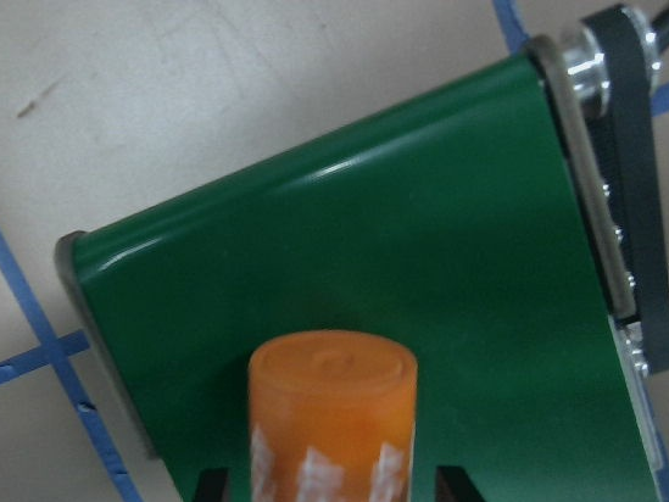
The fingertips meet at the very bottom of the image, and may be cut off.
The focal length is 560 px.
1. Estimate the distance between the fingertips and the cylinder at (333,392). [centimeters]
4.3 cm from the fingertips.
